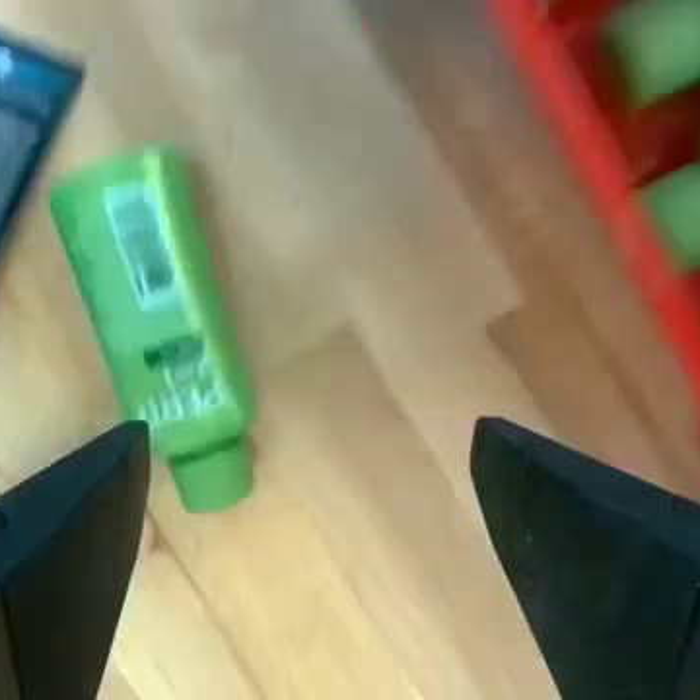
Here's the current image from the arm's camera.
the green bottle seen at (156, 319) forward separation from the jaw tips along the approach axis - 6.1 cm.
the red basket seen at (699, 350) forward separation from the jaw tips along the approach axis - 1.0 cm.
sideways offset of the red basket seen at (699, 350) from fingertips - 6.7 cm to the right.
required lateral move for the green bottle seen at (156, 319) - Left.
